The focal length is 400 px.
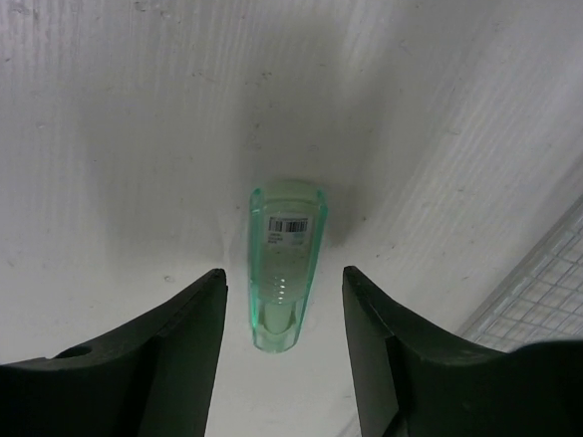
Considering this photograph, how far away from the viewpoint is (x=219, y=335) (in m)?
0.133

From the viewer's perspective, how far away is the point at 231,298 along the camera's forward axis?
17.2 centimetres

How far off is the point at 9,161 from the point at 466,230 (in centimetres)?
17.0

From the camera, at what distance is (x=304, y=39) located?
116mm

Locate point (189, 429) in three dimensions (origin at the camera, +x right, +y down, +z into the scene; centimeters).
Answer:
(-2.5, 5.3, 9.7)

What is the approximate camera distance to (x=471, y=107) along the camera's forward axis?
0.435ft

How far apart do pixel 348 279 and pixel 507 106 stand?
8.1 centimetres

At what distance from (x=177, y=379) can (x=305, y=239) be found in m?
0.070

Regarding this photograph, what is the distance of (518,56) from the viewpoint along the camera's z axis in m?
0.125

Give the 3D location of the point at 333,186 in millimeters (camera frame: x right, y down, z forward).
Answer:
(15, -12, 145)

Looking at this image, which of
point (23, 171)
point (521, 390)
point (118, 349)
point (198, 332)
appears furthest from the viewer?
point (23, 171)

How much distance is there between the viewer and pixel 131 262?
0.511 feet

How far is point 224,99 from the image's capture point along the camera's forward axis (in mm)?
124

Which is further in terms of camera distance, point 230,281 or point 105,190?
point 230,281

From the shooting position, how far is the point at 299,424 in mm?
237

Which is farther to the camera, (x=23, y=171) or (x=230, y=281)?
(x=230, y=281)

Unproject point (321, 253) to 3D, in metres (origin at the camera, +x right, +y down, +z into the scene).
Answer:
(0.012, 0.014, 0.162)

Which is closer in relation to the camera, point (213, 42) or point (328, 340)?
point (213, 42)

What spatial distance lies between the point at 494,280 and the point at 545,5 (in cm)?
11.5

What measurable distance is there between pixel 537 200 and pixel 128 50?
159 millimetres

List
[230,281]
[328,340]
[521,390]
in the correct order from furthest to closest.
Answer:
[328,340] → [230,281] → [521,390]

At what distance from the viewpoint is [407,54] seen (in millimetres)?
121

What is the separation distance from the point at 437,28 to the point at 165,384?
121 mm
